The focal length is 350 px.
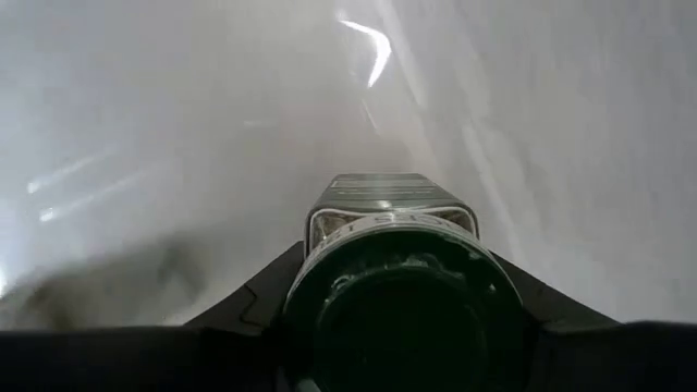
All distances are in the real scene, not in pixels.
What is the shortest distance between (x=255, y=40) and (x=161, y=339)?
191mm

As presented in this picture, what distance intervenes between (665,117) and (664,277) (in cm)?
8.3

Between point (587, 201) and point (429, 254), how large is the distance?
164mm

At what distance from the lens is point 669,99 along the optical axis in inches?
6.97

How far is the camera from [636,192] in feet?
0.597

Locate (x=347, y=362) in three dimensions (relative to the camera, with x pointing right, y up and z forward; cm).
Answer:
(-0.1, -2.9, 6.3)

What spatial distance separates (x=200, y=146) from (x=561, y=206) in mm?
201

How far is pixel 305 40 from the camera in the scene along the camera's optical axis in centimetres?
19.1

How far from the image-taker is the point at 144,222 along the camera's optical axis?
208 mm

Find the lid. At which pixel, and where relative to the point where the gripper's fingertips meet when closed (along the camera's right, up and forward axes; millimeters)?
(403, 310), offset (-1, -1, -46)

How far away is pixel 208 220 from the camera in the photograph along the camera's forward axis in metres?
0.204

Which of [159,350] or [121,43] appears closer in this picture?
[159,350]

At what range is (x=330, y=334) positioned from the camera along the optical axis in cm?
6.3

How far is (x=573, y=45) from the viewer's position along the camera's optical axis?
7.05 inches

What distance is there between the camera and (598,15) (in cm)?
17.7

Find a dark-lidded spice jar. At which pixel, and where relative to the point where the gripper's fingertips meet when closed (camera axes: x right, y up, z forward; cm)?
(398, 284), offset (-0.2, 0.4, -4.6)

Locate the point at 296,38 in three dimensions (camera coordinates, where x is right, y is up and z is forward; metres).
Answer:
(-0.029, 0.088, 0.192)

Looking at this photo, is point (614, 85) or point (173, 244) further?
point (173, 244)
